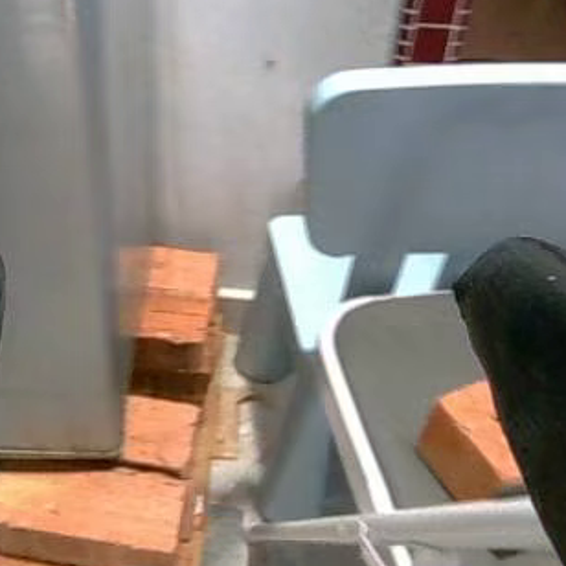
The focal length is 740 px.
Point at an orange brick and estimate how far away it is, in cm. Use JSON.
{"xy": [107, 520], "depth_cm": 74.2}
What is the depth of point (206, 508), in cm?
96.4
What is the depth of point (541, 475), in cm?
8.5
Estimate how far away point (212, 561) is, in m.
0.907
